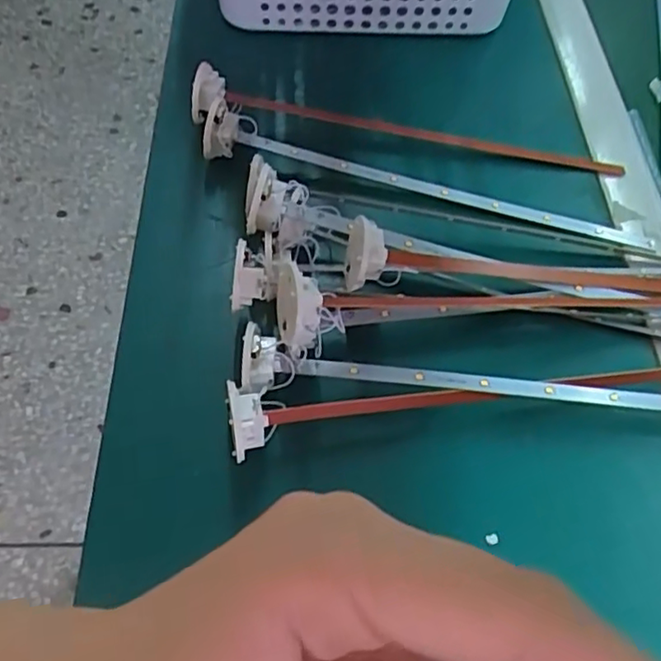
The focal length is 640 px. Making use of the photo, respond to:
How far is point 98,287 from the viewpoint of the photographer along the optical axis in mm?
1232

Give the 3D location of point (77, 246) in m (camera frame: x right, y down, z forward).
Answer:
(-0.501, -0.166, 1.270)

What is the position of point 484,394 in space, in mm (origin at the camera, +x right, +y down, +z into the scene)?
(78, 33, 327)

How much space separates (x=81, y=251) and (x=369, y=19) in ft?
3.118

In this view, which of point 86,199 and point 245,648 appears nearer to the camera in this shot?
point 245,648

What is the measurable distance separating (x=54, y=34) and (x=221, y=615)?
1725mm

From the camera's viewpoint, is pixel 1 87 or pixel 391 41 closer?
pixel 391 41

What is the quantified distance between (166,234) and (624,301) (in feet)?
0.914

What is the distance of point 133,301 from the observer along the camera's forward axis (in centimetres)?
39.0

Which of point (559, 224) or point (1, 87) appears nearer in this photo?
point (559, 224)

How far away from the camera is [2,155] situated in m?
1.345

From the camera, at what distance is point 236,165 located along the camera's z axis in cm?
41.4

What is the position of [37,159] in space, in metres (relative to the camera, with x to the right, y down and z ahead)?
(-0.637, -0.372, 1.393)

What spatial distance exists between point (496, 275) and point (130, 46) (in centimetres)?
149.2

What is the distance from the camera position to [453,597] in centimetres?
9.3

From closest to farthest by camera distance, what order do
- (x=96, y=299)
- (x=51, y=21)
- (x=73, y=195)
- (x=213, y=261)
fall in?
(x=213, y=261) < (x=96, y=299) < (x=73, y=195) < (x=51, y=21)

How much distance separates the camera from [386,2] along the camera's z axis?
0.468 m

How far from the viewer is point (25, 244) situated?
1.262m

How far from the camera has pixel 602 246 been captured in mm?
391

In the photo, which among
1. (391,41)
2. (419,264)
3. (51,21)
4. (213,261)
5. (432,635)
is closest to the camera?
(432,635)

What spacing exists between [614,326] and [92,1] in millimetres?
1665

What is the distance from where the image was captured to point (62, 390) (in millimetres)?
1111

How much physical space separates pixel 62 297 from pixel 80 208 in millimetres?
212
